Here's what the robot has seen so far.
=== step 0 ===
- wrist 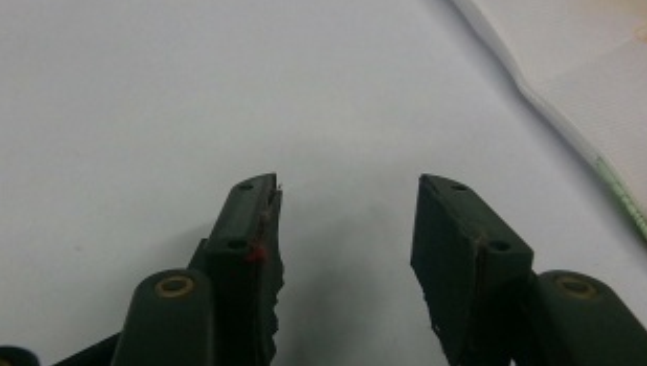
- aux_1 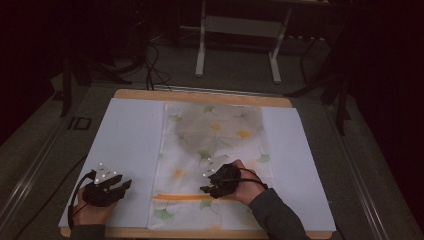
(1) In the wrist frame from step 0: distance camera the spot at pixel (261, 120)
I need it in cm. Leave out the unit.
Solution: 15.3
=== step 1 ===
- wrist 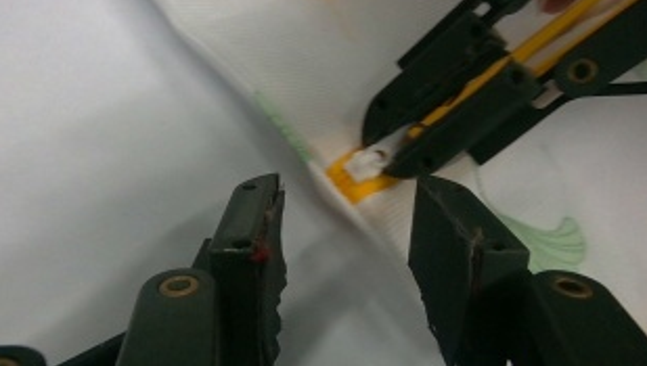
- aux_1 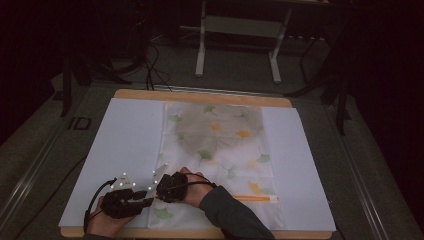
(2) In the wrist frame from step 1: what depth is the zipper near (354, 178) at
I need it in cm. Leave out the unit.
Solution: 13.9
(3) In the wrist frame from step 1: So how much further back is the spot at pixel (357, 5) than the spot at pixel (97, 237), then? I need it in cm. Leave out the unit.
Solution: 5.4
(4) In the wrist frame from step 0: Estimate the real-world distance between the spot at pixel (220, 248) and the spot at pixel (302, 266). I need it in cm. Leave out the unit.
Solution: 5.8
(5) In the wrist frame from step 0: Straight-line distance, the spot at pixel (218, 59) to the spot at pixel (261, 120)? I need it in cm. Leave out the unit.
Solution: 3.1
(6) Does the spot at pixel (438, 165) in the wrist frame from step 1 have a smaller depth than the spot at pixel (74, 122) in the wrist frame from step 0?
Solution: Yes.
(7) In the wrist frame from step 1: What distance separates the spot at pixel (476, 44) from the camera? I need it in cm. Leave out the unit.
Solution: 11.9
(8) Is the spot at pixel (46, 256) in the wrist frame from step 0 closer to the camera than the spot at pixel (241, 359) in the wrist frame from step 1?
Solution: No.
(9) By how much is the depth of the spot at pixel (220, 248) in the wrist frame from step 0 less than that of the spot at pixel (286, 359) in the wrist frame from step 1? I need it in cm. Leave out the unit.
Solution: 4.3
